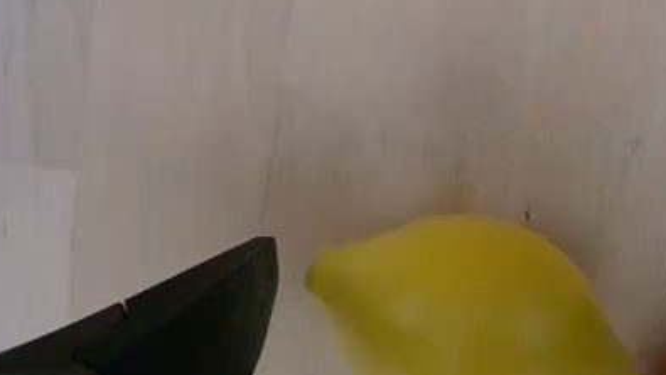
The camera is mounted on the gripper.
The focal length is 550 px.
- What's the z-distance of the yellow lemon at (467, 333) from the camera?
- Approx. 9.0 centimeters
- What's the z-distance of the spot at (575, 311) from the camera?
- Approx. 9.0 centimeters
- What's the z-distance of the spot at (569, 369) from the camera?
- Approx. 8.7 centimeters
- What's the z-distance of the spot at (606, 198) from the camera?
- Approx. 11.0 centimeters
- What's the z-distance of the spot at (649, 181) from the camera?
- Approx. 10.8 centimeters
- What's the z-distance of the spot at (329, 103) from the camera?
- Approx. 11.8 centimeters
